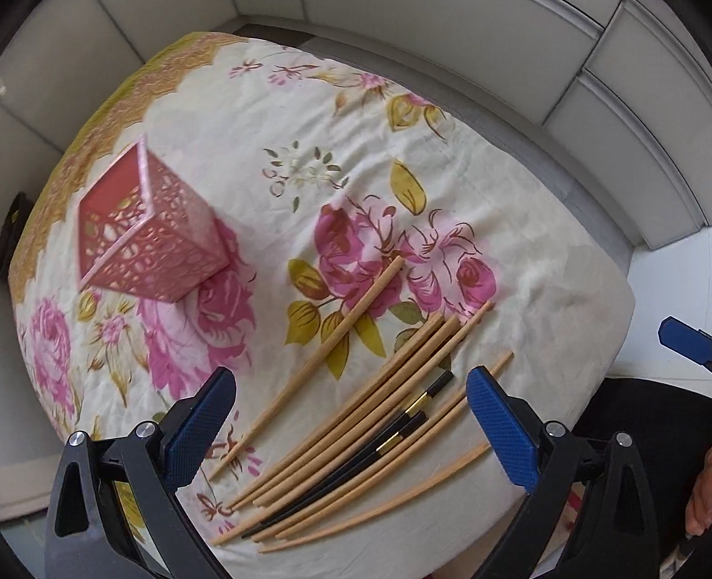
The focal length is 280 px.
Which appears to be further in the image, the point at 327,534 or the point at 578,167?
the point at 578,167

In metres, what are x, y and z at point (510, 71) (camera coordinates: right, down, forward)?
(0.325, -0.457, 0.397)

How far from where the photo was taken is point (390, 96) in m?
0.229

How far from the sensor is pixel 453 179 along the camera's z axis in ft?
0.684

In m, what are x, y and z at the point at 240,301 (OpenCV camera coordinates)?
(-0.087, 0.009, 0.204)

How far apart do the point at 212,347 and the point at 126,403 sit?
129 millimetres

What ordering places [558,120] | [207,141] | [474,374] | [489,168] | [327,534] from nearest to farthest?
[474,374], [327,534], [489,168], [207,141], [558,120]

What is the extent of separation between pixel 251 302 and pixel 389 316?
10.1 centimetres

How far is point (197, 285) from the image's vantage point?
208 millimetres

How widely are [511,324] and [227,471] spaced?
0.823ft

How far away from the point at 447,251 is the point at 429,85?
26.39 inches

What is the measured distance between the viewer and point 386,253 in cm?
20.2

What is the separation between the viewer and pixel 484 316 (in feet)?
0.627

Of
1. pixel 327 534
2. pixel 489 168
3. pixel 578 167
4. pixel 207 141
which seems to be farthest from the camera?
pixel 578 167

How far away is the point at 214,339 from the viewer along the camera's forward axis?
0.200 meters

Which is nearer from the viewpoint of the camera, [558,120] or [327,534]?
[327,534]

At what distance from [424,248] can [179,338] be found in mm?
207

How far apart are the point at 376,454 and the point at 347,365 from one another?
0.224 feet

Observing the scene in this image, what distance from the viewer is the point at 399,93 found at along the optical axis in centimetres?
22.9

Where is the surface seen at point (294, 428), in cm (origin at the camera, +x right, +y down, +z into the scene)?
(-4.4, 10.0, 18.6)

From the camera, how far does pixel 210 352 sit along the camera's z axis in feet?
0.650

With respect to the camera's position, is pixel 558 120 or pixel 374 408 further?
pixel 558 120

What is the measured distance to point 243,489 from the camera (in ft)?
0.580
